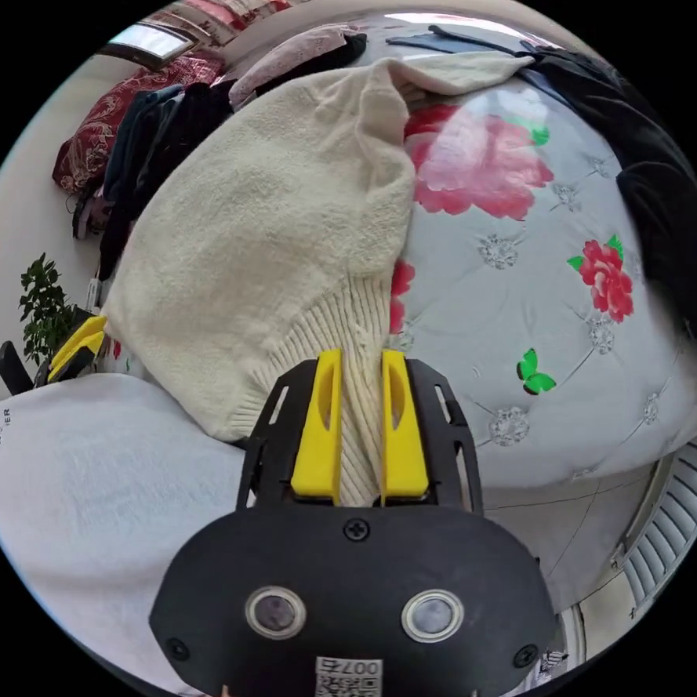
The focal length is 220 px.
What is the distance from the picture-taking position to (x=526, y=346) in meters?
0.139

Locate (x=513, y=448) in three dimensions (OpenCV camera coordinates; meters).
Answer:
(0.134, 0.079, 0.135)

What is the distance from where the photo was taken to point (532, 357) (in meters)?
0.137

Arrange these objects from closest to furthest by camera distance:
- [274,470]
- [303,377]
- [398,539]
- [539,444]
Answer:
[398,539] < [274,470] < [303,377] < [539,444]

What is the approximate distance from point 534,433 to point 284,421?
18.6cm

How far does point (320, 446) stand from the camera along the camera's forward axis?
0.069 meters

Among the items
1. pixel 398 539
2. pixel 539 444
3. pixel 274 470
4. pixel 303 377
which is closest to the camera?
pixel 398 539

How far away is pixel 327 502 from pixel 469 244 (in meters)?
0.200

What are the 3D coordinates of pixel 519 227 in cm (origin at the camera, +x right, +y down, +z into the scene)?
(14.8, -10.7, 14.1)

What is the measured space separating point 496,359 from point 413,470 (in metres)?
0.131

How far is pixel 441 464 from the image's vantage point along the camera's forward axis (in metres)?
0.061

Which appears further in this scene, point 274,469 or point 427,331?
point 427,331

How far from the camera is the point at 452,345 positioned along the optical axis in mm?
160

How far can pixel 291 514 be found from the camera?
0.045 m

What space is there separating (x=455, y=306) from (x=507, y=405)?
89 millimetres

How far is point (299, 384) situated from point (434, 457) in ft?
0.206

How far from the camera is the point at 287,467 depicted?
0.203ft

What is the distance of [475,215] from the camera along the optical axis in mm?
155

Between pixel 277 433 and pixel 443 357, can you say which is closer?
pixel 277 433

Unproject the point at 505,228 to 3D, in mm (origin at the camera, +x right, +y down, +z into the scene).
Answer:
(135, -105, 146)

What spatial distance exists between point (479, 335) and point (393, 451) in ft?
0.427

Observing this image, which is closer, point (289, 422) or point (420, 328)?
point (289, 422)

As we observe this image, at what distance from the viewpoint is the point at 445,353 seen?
16.2cm
